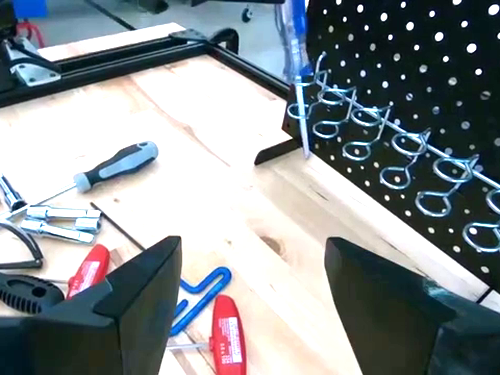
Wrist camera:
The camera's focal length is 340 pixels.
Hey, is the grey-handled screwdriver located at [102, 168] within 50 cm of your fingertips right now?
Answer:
Yes
